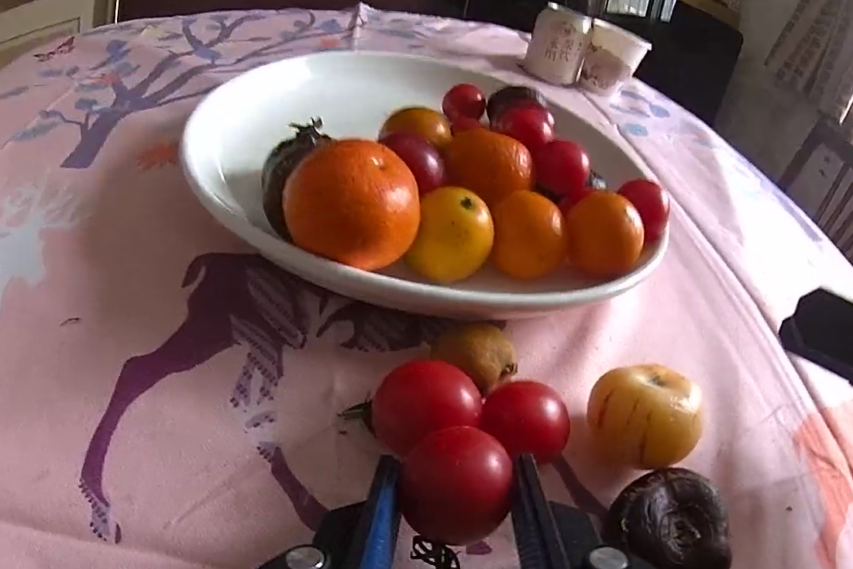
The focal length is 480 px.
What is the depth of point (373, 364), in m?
0.167
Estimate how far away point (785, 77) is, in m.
1.072
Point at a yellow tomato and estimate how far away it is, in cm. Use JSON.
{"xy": [644, 411], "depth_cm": 14.2}
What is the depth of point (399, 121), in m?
0.216
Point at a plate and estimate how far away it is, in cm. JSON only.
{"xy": [235, 127], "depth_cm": 21.5}
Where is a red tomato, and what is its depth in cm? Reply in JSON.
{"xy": [424, 397], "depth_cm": 12.8}
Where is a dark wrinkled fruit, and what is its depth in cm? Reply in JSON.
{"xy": [669, 515], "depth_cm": 12.6}
